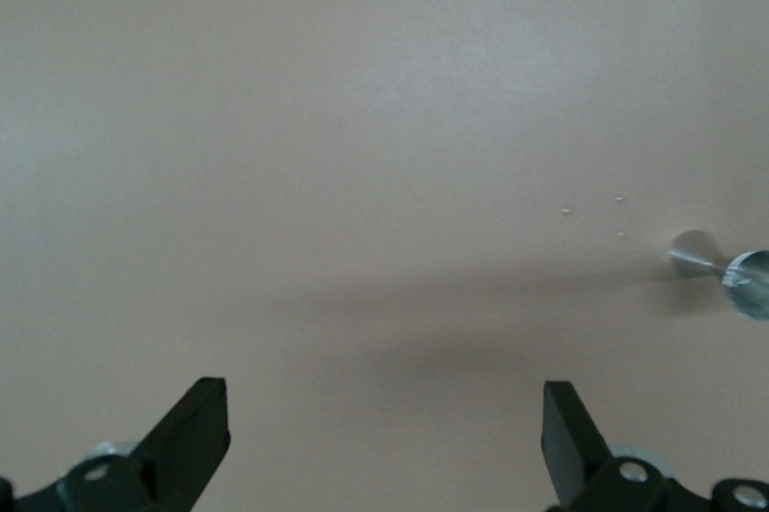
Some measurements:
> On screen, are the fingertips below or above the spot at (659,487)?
In the photo, the fingertips are above the spot at (659,487).
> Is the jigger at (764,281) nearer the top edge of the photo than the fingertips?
Yes.
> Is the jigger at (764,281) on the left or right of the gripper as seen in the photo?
right
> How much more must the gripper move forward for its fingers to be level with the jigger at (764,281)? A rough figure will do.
It's 194 millimeters.
